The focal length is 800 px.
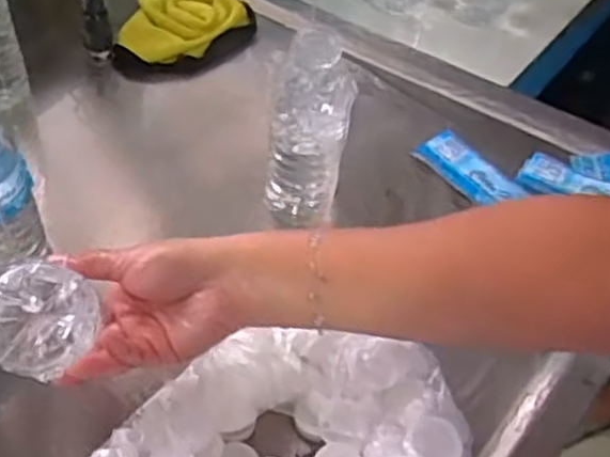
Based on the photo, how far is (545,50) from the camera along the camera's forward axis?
913mm

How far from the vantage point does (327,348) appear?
540mm

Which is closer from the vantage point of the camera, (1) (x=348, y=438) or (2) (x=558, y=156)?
(1) (x=348, y=438)

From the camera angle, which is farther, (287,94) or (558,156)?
(558,156)

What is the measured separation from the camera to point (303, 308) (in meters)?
0.471

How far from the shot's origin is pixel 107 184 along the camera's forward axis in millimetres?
830

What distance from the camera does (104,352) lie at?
18.40 inches

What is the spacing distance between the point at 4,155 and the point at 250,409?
240 millimetres

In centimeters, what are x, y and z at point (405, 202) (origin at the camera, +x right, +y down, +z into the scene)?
(8.1, -2.2, 68.8)

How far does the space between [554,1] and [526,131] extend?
279 millimetres

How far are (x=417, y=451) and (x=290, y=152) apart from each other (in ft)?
0.782

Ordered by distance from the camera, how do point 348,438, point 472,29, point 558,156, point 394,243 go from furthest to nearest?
point 472,29 → point 558,156 → point 348,438 → point 394,243

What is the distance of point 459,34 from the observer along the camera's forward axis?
910 millimetres

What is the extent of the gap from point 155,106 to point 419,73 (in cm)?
25.8

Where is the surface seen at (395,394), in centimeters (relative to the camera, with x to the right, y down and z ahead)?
(5.5, 10.6, 52.9)

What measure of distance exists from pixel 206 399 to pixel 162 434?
37 millimetres

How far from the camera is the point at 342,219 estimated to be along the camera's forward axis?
68.9cm

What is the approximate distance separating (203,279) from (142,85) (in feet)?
1.181

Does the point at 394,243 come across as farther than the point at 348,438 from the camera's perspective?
No

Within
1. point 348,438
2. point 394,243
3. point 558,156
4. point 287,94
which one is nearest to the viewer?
point 394,243

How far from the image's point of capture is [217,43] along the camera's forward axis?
0.791m

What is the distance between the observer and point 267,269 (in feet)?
1.551

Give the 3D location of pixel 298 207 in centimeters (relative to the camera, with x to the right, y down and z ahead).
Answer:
(-0.7, -1.7, 65.0)
